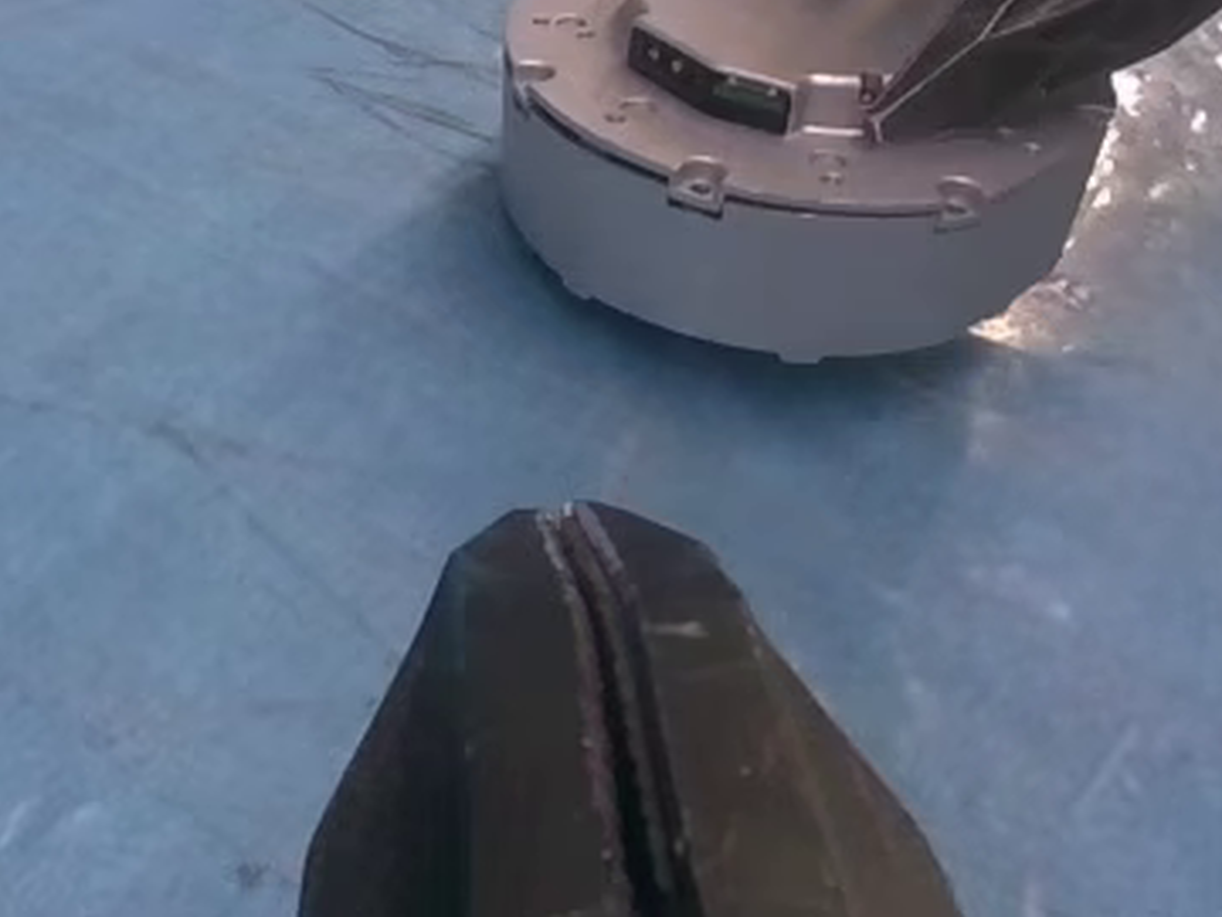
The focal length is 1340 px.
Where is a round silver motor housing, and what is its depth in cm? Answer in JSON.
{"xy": [745, 219], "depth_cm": 17.8}
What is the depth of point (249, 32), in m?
0.269
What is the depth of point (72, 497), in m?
0.172
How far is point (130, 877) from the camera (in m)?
0.135
